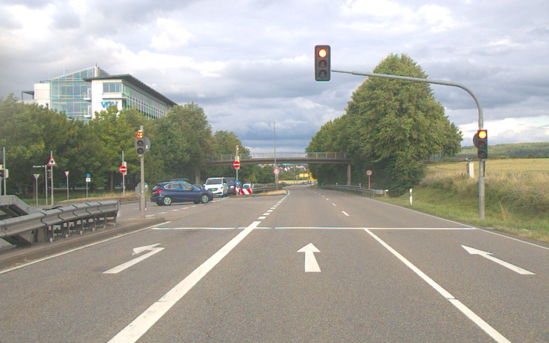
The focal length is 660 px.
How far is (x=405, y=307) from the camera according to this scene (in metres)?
7.71

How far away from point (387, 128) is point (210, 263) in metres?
51.1

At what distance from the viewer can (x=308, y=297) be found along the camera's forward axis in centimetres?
834

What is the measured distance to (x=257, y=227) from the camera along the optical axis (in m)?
21.1

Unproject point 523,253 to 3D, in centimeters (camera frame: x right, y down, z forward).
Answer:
(524, 165, 1348)

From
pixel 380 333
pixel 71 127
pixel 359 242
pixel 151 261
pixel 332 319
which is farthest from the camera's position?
pixel 71 127

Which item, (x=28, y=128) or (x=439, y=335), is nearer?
(x=439, y=335)

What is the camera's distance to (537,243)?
15332mm

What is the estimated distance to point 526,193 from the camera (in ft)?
94.5

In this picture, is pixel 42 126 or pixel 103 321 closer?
pixel 103 321

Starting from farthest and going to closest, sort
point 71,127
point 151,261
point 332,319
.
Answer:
point 71,127
point 151,261
point 332,319

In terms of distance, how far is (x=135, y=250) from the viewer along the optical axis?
47.1ft

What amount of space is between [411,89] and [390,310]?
58.2 meters

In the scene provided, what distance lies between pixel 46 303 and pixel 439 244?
976cm

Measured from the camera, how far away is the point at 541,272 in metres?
10.6

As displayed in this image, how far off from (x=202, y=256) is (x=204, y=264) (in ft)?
3.82

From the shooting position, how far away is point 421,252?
1359cm

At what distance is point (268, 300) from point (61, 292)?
2910 millimetres

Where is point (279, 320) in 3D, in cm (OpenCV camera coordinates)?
(6, 156, 716)

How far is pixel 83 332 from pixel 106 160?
74.1 metres

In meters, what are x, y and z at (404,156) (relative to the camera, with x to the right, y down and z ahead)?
(12.29, -1.38, 61.49)

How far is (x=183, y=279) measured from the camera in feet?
33.0

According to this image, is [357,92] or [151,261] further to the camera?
[357,92]
